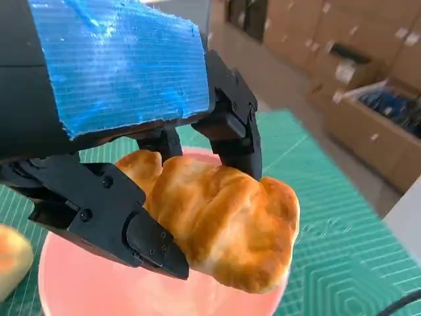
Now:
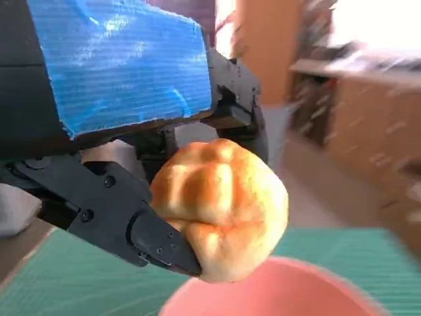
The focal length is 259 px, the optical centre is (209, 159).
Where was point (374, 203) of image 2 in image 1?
[306, 89]
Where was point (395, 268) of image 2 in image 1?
[295, 140]
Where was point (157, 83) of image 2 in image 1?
moved
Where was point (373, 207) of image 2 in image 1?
[304, 93]
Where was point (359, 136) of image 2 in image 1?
[293, 21]
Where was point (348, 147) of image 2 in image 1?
[283, 35]
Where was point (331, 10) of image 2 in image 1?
out of view
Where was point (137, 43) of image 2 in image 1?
moved
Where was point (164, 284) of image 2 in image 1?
hidden
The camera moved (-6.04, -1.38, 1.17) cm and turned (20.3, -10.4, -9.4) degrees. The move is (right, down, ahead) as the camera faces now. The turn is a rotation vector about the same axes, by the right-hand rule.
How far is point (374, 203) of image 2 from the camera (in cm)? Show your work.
Same point in image 1: (306, 89)
Lens distortion: small
With the camera's turn undone = (306, 89) rotated by (-20.3, 10.4, 9.4) degrees = (365, 202)
Shift in x = 365 − 374 = -9 px, too small to triangulate
Depth by eye ≈ 161.3 cm
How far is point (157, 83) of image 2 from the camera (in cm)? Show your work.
Same point in image 1: it moved, so can't triangulate
Depth by eye ≈ 7.2 cm
